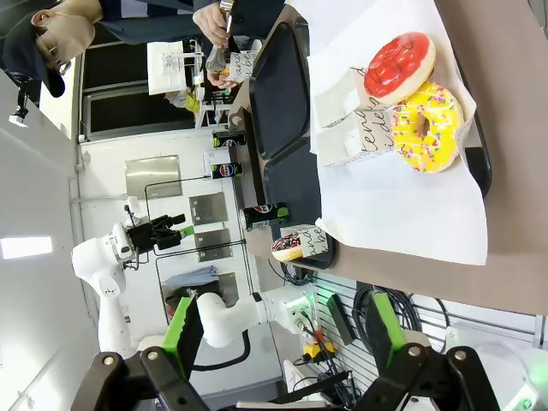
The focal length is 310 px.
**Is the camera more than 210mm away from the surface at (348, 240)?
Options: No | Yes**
Yes

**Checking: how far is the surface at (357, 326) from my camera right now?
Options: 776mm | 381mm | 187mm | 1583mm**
776mm

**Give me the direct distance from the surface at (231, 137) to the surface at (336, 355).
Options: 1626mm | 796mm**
796mm

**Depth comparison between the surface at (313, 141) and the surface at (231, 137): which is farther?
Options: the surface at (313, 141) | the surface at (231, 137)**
the surface at (231, 137)

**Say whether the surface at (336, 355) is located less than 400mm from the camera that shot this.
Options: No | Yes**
No

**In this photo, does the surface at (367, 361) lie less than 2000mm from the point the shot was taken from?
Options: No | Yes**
Yes

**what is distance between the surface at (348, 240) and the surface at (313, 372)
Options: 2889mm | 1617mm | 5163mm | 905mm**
905mm

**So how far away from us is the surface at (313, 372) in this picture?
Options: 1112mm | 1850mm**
1112mm

